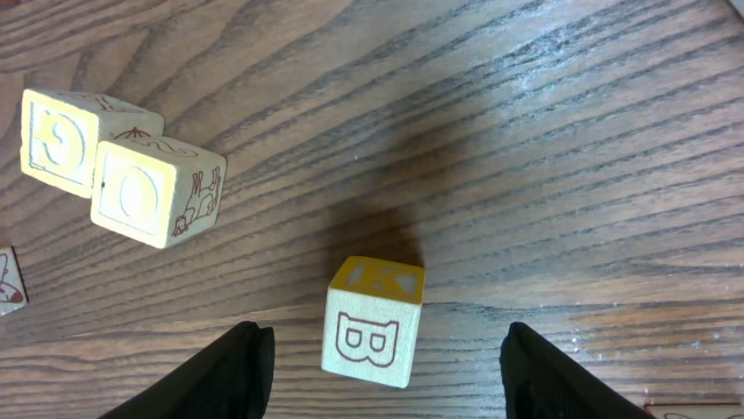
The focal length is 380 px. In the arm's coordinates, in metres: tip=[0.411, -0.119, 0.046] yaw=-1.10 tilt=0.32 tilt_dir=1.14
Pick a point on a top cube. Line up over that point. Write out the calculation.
Top cube: at (73, 120)
Going straight down, the gripper lands at: (383, 308)
Offset right in the image ≈ -0.103 m
Offset up in the image ≈ 0.055 m
Image right, in the arm's axes = (cos(yaw), sin(yaw)) = (cos(-1.10), sin(-1.10)) = (0.454, -0.891)
Image up, in the arm's axes = (-sin(yaw), cos(yaw)) = (0.891, 0.454)
Move = offset right · image right + offset up · image up = -0.103 · (0.454, -0.891) + 0.055 · (0.891, 0.454) = (0.002, 0.117) m
New position = tip + move = (0.411, -0.119) + (0.002, 0.117) = (0.413, -0.002) m
Distance to move = √(0.002² + 0.117²) = 0.117 m
Lined up already (within 0.02 m)? 0.117 ≥ 0.02, so no
